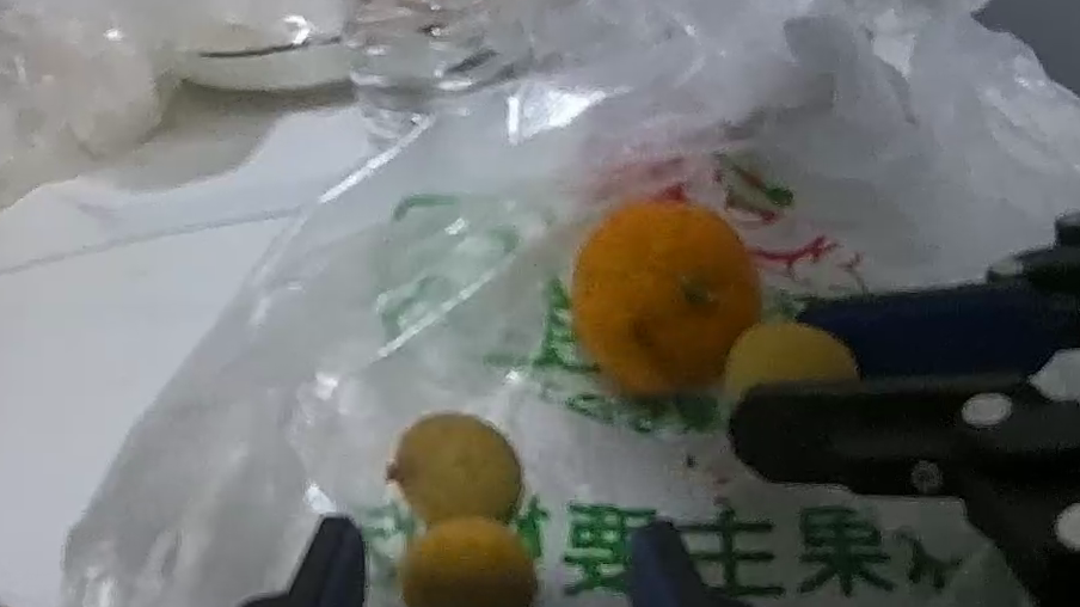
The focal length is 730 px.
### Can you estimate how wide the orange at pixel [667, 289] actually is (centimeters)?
4.3

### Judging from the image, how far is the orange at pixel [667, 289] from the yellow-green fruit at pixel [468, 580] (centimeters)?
7.2

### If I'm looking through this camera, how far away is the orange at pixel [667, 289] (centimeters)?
15.0

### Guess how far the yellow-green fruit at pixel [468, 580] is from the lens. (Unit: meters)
0.124

